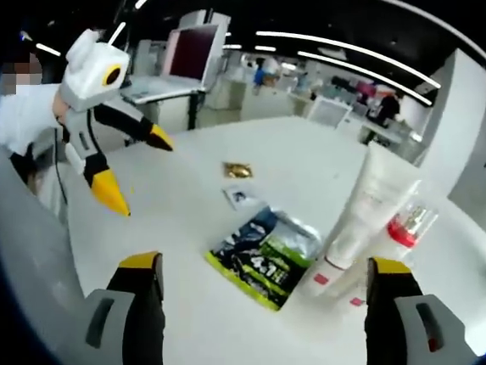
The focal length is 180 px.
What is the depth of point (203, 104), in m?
3.390
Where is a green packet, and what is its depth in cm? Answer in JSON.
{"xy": [266, 255], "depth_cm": 23.1}
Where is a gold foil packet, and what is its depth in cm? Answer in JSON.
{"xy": [240, 171], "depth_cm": 40.2}
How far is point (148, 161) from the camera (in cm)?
35.5
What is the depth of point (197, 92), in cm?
52.7
